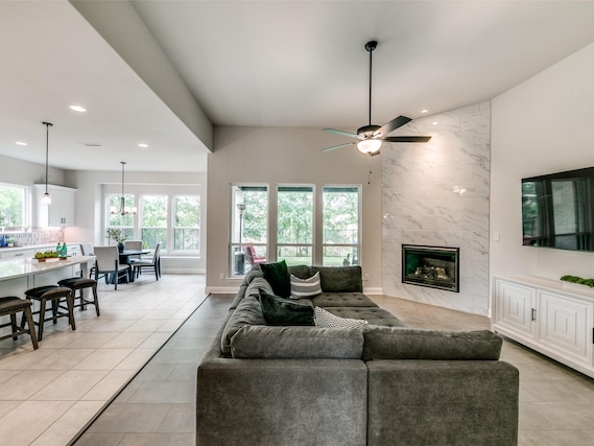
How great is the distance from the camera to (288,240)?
5561 mm

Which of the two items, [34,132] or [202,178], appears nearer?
[34,132]

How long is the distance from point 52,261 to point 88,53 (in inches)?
124

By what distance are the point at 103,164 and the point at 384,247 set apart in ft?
23.0

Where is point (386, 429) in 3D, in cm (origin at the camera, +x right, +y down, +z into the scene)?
(48, 112, 148)

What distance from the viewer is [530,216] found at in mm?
3601

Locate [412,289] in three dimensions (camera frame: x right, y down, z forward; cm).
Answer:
(215, 125, 513)

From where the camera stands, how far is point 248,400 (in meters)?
1.43

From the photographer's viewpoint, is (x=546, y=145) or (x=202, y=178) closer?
(x=546, y=145)

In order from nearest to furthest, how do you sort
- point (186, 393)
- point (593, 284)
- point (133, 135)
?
1. point (186, 393)
2. point (593, 284)
3. point (133, 135)

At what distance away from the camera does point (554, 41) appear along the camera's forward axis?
118 inches

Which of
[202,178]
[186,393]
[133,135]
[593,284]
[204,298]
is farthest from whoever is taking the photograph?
[202,178]

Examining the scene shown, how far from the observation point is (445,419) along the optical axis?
1487 millimetres

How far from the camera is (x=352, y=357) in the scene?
1577 millimetres

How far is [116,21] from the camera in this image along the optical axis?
2.04 metres

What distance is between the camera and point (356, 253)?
5.60m

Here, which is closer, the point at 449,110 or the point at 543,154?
the point at 543,154

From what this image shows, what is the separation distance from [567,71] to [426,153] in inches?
75.1

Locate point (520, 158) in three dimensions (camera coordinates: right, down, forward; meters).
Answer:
(3.10, -0.90, 3.90)

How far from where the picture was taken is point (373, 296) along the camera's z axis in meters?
5.33

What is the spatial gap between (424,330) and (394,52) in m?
2.97

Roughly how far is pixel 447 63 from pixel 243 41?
8.02 feet

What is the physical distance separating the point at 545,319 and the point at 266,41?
4.14m
